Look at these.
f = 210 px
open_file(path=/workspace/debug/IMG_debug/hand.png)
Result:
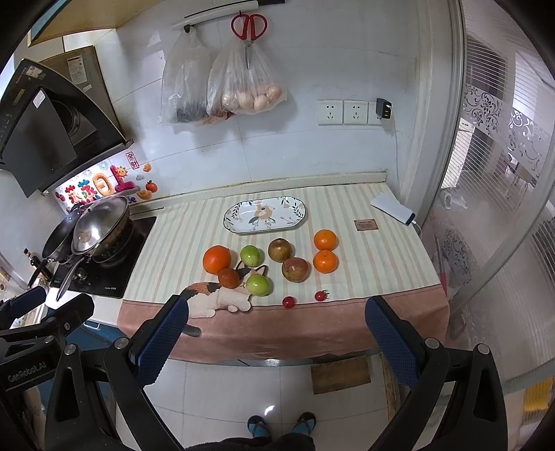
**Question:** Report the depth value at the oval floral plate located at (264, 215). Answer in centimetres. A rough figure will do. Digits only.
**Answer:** 74

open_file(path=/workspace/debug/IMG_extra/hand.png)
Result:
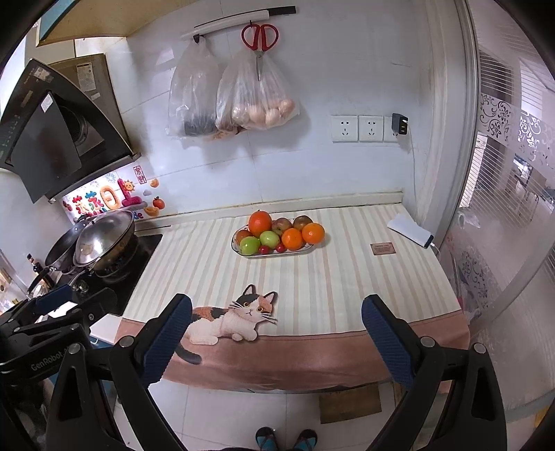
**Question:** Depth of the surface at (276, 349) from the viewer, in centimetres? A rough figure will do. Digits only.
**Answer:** 43

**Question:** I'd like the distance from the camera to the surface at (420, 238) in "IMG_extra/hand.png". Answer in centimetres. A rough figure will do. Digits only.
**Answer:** 58

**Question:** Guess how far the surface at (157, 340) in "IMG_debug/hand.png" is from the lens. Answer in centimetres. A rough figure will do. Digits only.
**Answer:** 8

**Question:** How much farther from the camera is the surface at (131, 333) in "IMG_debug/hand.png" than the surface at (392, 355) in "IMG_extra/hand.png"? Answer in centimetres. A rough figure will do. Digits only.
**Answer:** 43

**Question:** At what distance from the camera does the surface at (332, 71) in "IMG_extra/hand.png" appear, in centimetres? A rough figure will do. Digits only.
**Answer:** 47

